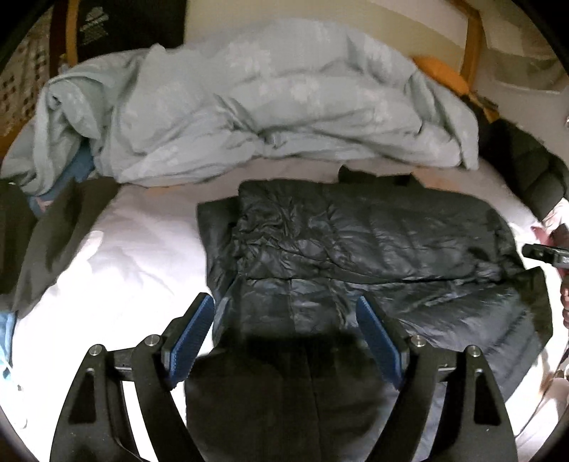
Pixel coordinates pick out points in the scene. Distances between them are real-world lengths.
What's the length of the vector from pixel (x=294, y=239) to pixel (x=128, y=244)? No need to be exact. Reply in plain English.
As the crow flies, pixel (x=294, y=239) to pixel (x=128, y=244) is 223 millimeters.

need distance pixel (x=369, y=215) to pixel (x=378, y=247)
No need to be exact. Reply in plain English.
From pixel (x=369, y=215) to pixel (x=378, y=247) it is 45 millimeters.

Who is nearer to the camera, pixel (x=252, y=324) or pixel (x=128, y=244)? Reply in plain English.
Between pixel (x=252, y=324) and pixel (x=128, y=244), the one more in the foreground is pixel (x=252, y=324).

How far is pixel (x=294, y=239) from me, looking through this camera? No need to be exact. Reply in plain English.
Relative to the camera, pixel (x=294, y=239) sits at a depth of 222 millimeters.

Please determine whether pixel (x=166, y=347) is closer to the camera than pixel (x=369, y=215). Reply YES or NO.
YES

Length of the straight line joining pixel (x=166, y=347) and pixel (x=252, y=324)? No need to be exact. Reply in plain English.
distance from pixel (x=166, y=347) to pixel (x=252, y=324) is roughly 115 millimeters

